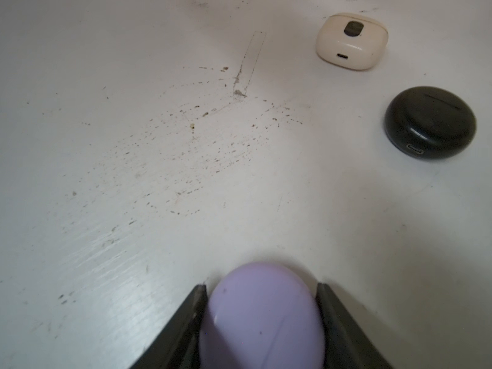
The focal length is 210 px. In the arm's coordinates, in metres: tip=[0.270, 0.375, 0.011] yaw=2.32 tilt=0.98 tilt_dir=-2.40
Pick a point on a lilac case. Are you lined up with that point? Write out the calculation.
Lilac case: at (262, 326)
Going straight down, the gripper lands at: (258, 297)
Gap right in the picture ≈ 0.001 m
Gap up in the picture ≈ -0.009 m
Picture right, in the arm's axes = (cos(yaw), sin(yaw)) = (cos(2.32), sin(2.32)) = (-0.681, 0.732)
Picture up, in the arm's axes = (-sin(yaw), cos(yaw)) = (-0.732, -0.681)
Move = gap right × picture right + gap up × picture up = 0.001 × (-0.681, 0.732) + (-0.009) × (-0.732, -0.681) = (0.006, 0.007) m
Goal = tip + move = (0.270, 0.375) + (0.006, 0.007) = (0.276, 0.382) m
Length of the move = √(0.006² + 0.007²) = 0.009 m
Lined up (within 0.02 m)? 0.009 < 0.02, so yes
